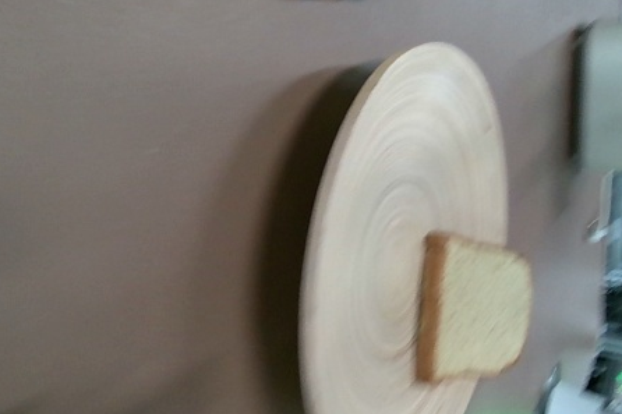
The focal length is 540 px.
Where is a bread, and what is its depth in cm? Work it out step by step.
Location: (474, 283)
Edges: (470, 376), (480, 242)
Size in pixels = √((480 − 470)² + (376 − 242)²) = 134 px
Actual size ≈ 11.6 cm
Distance = focal length × actual size ÷ size in pixels = 540 × 11.6 ÷ 134 = 46.7 cm
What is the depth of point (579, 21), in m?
0.894
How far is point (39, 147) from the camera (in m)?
0.180
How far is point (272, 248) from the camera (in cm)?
28.6
